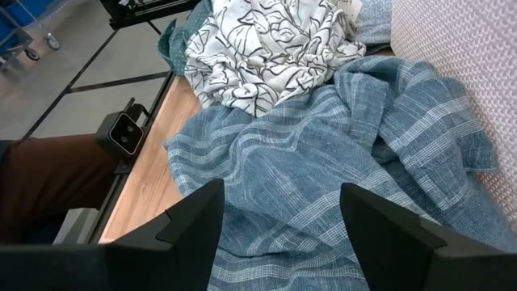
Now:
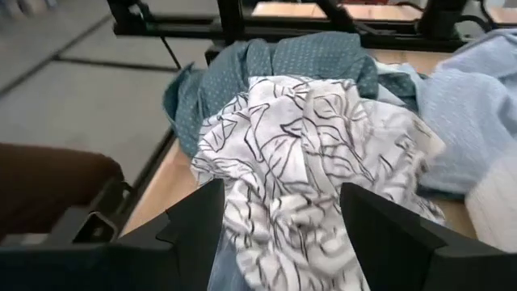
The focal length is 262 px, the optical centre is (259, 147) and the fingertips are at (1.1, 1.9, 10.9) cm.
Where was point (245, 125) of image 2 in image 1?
[215, 31]
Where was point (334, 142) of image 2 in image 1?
[278, 20]
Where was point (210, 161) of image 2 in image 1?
[195, 61]
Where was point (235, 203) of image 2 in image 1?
[216, 75]
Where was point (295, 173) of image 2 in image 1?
[253, 45]
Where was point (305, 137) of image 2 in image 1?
[257, 23]
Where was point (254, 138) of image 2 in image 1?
[221, 34]
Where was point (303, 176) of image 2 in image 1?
[258, 45]
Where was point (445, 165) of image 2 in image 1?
[370, 23]
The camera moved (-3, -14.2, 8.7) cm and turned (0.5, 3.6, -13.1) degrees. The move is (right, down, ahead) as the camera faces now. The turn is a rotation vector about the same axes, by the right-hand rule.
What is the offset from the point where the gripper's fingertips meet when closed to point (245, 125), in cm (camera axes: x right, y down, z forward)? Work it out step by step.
In image 1: (215, 31)
Lens distortion: small
Corrected for the turn = (215, 31) rotated by (-0.5, -3.6, 13.1) degrees = (226, 24)
Shift in y = 24 − 125 = -101 px
Pixels from centre = 24 − 147 = -123 px
Depth = (focal length × move down − pixels from centre × move ahead) ÷ shift = (262 × (-14.2) − (-123) × 8.7) ÷ (-101) = (-3720.4 − (-1070.1)) ÷ (-101) = -2650.3 ÷ (-101) = 26.2 cm
Right of the camera = (x − centre x) × depth ÷ focal length = (245 − 259) × 26.2 ÷ 262 = -1.4 cm
Down from the camera = (y − centre y) × depth ÷ focal length = (125 − 147) × 26.2 ÷ 262 = -2.2 cm
Offset = (right, down, depth) − fingertips = (-1.4, -2.2, 26.2) − (1.1, 1.9, 10.9) = (-2.5, -4.1, 15.3) cm
Between the fingers? no
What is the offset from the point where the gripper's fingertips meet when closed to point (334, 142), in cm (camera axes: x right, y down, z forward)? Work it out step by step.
In image 1: (278, 20)
Lens distortion: small
Corrected for the turn = (278, 20) rotated by (-0.5, -3.6, 13.1) degrees = (289, 29)
Shift in y = 29 − 142 = -113 px
Pixels from centre = 29 − 147 = -118 px
Depth = (focal length × move down − pixels from centre × move ahead) ÷ shift = (262 × (-14.2) − (-118) × 8.7) ÷ (-113) = (-3720.4 − (-1026.6)) ÷ (-113) = -2693.8 ÷ (-113) = 23.8 cm
Right of the camera = (x − centre x) × depth ÷ focal length = (334 − 259) × 23.8 ÷ 262 = 6.8 cm
Down from the camera = (y − centre y) × depth ÷ focal length = (142 − 147) × 23.8 ÷ 262 = -0.5 cm
Offset = (right, down, depth) − fingertips = (6.8, -0.5, 23.8) − (1.1, 1.9, 10.9) = (5.7, -2.4, 12.9) cm
Between the fingers? no
